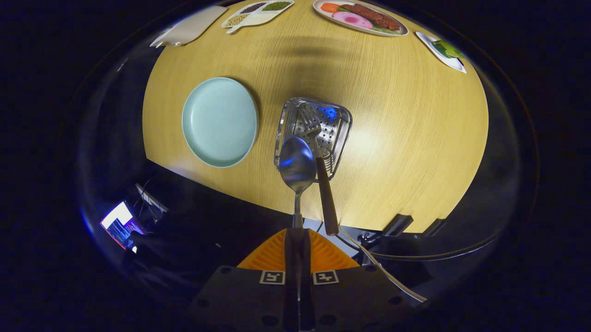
[request] which of pixel column 376, row 204 and the round wooden table at column 416, row 138 does the camera see from farther away
Reply in plain English.
[reply] Depth comparison of pixel column 376, row 204 and the round wooden table at column 416, row 138: the farther is pixel column 376, row 204.
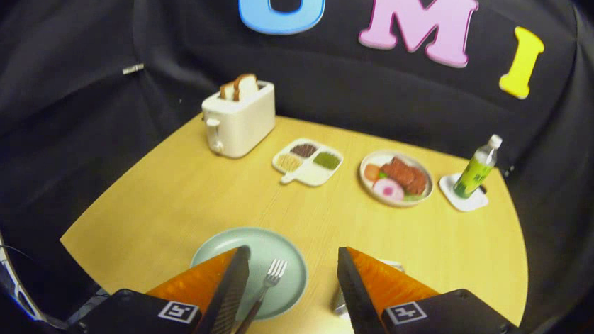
[request] which of pixel column 400, row 20 and the green bottle at column 478, row 167 does the camera see from farther away
Reply in plain English.
[reply] Depth comparison of pixel column 400, row 20 and the green bottle at column 478, row 167: the farther is pixel column 400, row 20.
